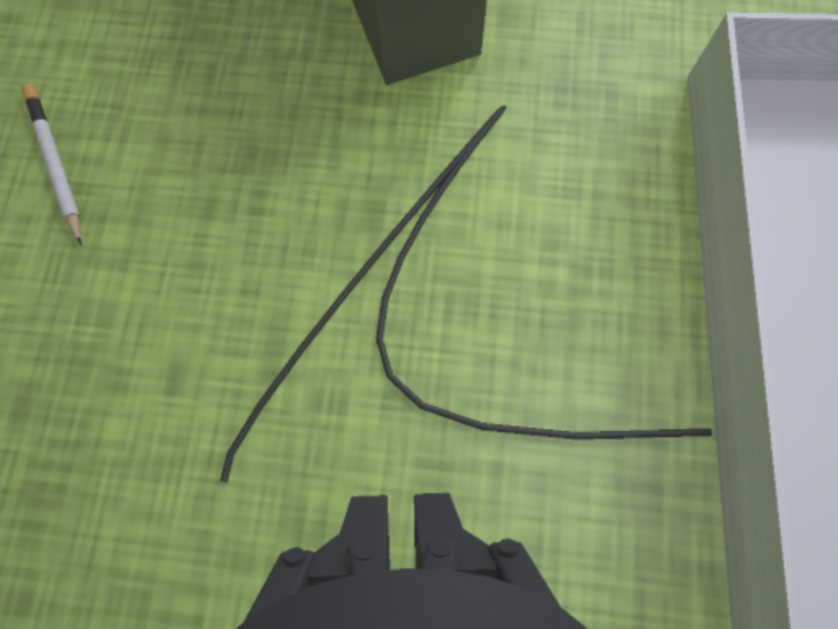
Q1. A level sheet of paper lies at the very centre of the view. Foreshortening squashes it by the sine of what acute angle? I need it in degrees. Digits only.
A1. 74

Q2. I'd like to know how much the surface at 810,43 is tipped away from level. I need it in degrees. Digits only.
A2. 90

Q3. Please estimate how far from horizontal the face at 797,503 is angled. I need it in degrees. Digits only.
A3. 0

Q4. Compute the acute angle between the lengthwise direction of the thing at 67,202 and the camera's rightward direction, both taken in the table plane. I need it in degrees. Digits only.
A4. 65

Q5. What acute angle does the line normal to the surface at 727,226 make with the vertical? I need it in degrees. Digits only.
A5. 90

